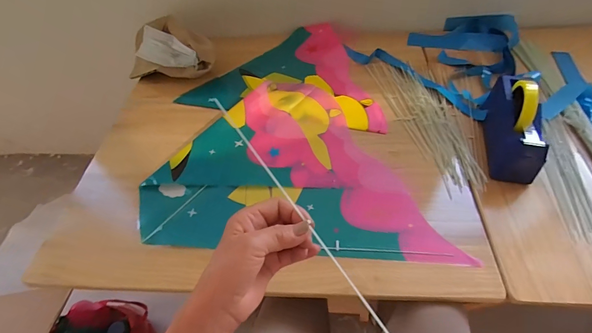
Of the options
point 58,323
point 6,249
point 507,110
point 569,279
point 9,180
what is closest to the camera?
point 569,279

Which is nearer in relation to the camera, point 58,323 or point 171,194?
point 171,194

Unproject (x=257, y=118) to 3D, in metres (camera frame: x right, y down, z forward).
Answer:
(-0.089, -0.111, 0.756)

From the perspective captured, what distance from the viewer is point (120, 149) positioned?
2.485ft

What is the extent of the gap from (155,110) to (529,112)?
0.794m

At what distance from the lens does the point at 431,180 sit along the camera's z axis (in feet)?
2.053

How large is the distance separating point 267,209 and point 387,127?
0.464 metres

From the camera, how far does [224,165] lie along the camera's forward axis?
2.233 ft

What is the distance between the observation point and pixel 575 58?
827mm

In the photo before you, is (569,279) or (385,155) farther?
(385,155)

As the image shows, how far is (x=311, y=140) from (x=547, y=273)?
462 millimetres

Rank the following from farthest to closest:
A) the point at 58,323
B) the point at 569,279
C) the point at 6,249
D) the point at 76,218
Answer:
the point at 6,249 → the point at 58,323 → the point at 76,218 → the point at 569,279

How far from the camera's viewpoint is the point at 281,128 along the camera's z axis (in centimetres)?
73.4

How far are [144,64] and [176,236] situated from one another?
1.807ft

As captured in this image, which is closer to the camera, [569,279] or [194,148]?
[569,279]

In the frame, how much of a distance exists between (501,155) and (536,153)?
2.05 inches

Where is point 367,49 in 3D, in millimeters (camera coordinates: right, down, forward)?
(197, -321, 905)

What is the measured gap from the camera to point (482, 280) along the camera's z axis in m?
0.501

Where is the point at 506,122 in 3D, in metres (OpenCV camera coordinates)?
(0.385, -0.081, 0.602)

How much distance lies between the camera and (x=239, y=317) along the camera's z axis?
29.1 cm

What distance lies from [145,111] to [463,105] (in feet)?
2.453

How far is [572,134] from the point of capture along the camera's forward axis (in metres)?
0.664

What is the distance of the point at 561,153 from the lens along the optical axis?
0.640 metres
